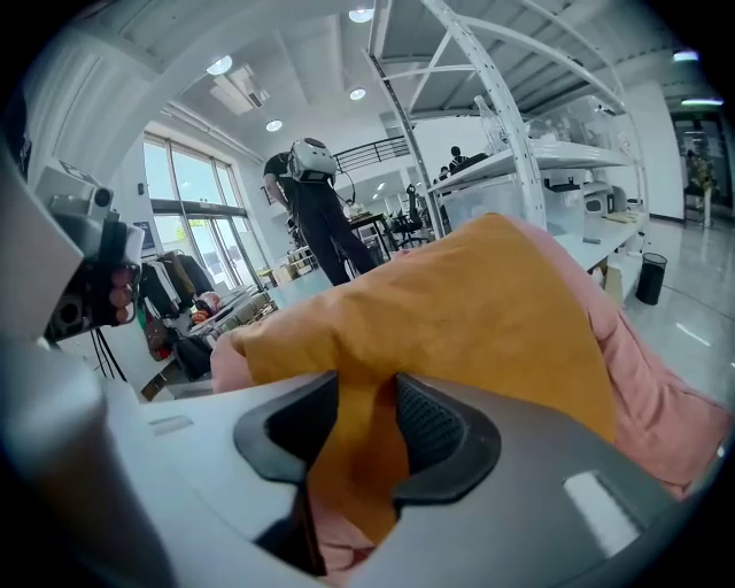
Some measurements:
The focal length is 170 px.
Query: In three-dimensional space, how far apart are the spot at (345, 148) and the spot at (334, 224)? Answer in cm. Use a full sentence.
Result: The estimated distance from the spot at (334, 224) to the spot at (345, 148) is 566.6 cm.
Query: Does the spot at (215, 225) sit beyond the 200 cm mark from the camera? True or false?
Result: true
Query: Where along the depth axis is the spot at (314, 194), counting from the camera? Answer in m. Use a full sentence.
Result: Measured from the camera, the spot at (314, 194) is 0.997 m away.
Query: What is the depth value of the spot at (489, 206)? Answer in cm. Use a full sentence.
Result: The camera sees the spot at (489, 206) at a depth of 57.6 cm.
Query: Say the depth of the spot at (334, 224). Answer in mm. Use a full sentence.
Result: The distance between the lens and the spot at (334, 224) is 1108 mm.
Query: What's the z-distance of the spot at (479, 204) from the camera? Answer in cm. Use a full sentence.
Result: Measured from the camera, the spot at (479, 204) is 63.3 cm away.
